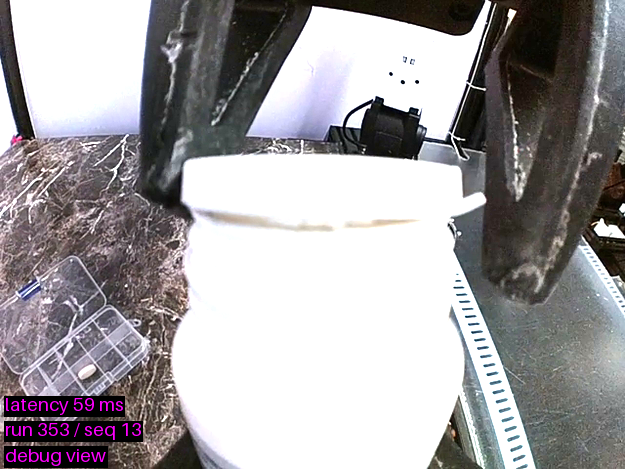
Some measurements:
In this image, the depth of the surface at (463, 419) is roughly 26.2 cm.
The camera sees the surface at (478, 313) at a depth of 36.0 cm.
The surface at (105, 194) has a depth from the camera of 43.3 cm.
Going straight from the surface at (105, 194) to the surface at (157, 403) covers 32.3 cm.
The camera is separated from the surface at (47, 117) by 58.8 cm.
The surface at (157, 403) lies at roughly 24.6 cm from the camera.
